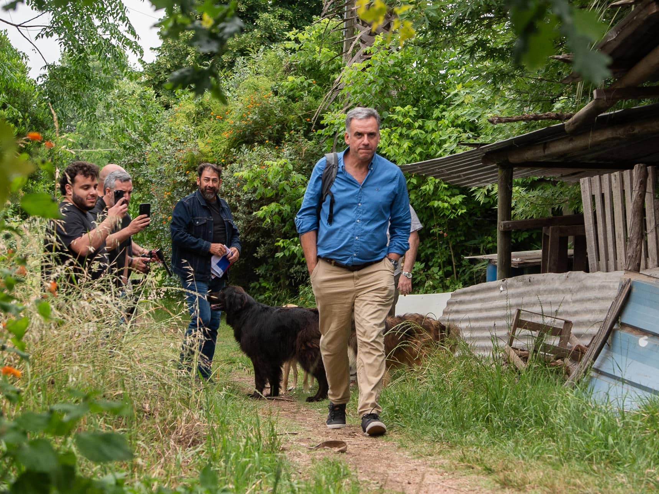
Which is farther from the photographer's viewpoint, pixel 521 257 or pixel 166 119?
pixel 166 119

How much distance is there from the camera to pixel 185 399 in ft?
13.9

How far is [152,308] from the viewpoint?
14.8ft

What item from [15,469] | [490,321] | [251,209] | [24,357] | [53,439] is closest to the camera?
[24,357]

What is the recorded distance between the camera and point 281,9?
24910 millimetres

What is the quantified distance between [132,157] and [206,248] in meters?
13.8

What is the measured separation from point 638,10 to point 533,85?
586cm

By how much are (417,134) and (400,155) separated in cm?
49

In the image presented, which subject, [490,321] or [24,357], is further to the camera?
[490,321]

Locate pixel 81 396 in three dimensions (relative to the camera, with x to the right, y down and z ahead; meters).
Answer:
(-0.70, 0.42, 2.03)

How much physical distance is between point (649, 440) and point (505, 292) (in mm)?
4357

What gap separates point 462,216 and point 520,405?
31.7 ft

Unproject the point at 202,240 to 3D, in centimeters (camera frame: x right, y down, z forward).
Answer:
(-117, -6, 660)

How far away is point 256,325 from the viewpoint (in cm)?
694

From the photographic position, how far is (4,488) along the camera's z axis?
2.42 m

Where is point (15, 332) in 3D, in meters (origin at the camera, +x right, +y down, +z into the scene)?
(-0.95, 0.26, 2.17)

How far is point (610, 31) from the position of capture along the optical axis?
5.07m

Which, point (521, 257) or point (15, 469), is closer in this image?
point (15, 469)

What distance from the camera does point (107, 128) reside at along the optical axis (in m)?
21.9

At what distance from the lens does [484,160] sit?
8.89m

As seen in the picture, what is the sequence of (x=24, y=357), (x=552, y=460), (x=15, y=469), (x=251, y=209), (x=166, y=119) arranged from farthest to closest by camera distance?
1. (x=166, y=119)
2. (x=251, y=209)
3. (x=552, y=460)
4. (x=15, y=469)
5. (x=24, y=357)

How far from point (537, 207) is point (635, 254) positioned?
7.23 meters

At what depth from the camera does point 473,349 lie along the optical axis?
21.8 feet
